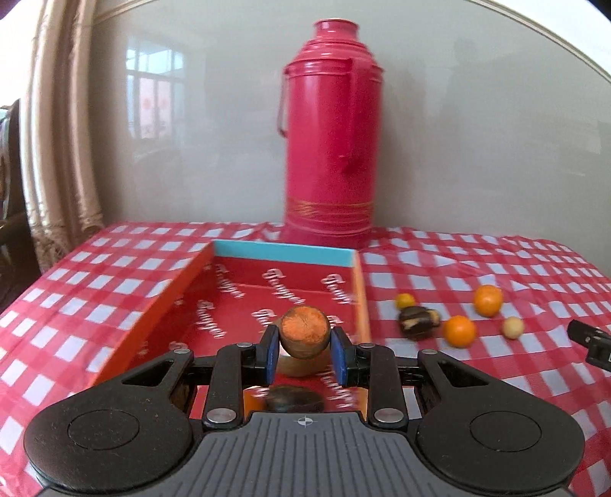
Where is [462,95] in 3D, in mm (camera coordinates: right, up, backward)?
(309, 332, -428)

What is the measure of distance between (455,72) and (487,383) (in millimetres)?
583

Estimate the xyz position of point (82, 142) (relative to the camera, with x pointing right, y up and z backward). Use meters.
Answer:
(-0.490, 0.267, -0.442)

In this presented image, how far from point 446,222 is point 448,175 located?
0.10m

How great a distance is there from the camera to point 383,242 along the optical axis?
464 mm

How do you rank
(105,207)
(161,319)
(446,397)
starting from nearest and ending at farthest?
(446,397)
(161,319)
(105,207)

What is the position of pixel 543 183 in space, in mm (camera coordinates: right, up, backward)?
(564, 192, -480)

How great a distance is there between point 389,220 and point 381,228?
4.8 centimetres

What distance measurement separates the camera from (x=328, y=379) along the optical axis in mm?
220

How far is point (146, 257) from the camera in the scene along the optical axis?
0.40 meters

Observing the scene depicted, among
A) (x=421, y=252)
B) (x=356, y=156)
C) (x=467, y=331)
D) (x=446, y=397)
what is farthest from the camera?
(x=421, y=252)

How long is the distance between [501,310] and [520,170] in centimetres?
39.2

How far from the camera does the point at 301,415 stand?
0.202 ft

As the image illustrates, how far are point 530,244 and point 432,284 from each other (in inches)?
15.06

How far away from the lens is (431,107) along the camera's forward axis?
448 millimetres

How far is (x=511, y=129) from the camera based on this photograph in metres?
0.44

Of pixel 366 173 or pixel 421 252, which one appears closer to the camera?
pixel 366 173

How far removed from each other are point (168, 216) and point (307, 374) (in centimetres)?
51.4

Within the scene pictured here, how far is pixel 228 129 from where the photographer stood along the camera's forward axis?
19.47 inches

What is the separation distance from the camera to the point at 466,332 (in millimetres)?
239

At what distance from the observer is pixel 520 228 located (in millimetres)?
535

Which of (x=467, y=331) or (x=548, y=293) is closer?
(x=467, y=331)

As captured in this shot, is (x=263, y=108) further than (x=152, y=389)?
Yes
